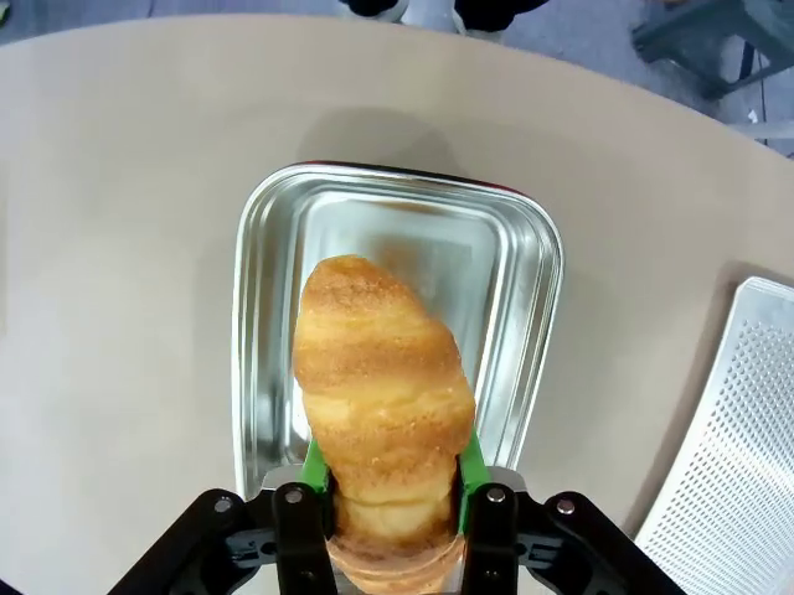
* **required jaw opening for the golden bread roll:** 1.7 inches
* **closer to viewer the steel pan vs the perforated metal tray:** the steel pan
